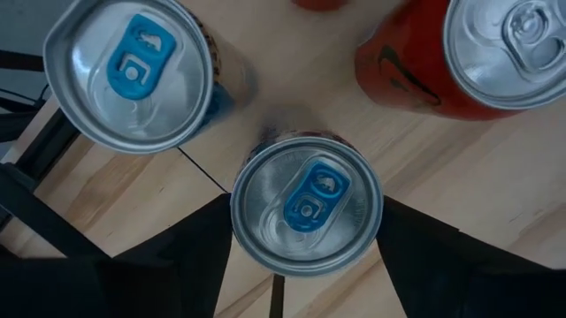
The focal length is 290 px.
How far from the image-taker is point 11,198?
0.321 feet

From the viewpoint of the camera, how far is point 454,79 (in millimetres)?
94

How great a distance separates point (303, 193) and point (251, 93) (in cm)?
14.3

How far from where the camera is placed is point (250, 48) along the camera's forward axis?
20.9 centimetres

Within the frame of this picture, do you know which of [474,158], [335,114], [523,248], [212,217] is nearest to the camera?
[212,217]

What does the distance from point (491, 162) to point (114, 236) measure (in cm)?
38.7

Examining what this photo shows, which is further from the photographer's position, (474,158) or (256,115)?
(474,158)

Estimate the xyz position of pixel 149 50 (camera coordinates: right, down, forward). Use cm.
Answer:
(-4.1, -3.4, 8.6)

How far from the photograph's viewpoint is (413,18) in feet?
0.34

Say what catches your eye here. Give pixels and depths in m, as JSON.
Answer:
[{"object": "red can", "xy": [495, 54], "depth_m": 0.092}]

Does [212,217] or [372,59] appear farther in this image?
[372,59]

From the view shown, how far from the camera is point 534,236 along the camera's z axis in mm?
287

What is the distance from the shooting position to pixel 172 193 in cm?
28.8

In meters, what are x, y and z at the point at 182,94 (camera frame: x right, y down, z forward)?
(-0.032, -0.021, 0.089)

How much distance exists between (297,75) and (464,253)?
6.86 inches

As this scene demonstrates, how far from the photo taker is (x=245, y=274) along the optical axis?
308mm

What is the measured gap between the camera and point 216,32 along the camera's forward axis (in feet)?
0.68

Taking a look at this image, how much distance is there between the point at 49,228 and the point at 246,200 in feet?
0.24
